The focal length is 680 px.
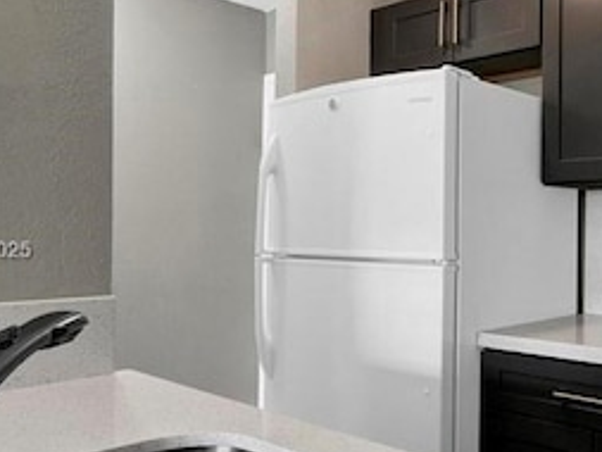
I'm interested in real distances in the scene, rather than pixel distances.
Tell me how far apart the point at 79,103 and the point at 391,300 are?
109 centimetres

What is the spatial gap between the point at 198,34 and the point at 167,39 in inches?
7.7

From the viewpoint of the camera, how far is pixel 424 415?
2034mm

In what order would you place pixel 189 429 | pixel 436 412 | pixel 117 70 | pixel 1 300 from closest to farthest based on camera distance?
1. pixel 189 429
2. pixel 1 300
3. pixel 436 412
4. pixel 117 70

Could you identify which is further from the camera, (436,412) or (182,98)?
(182,98)

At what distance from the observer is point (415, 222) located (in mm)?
2089

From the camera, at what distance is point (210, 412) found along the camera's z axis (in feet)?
3.73

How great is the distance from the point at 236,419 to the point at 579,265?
74.6 inches

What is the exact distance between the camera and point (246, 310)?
427 centimetres

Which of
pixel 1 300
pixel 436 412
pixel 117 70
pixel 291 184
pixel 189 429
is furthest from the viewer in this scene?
pixel 117 70

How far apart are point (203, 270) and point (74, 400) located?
9.52ft

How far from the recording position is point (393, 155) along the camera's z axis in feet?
7.11

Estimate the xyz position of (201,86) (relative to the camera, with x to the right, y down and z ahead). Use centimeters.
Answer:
(-51, -78, 418)

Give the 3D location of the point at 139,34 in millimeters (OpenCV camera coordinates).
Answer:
(-785, -998, 3966)

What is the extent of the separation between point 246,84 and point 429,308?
266cm

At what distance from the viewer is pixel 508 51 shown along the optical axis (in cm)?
249

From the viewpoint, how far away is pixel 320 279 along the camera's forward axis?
2417 mm

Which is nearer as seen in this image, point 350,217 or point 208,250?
point 350,217

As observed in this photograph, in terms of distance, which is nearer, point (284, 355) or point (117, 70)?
point (284, 355)

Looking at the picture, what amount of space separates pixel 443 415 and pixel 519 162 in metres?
0.90

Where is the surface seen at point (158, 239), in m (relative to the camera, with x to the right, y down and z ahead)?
(-0.71, 0.08, 3.98)

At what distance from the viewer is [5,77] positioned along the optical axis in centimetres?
137

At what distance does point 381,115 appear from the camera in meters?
2.20
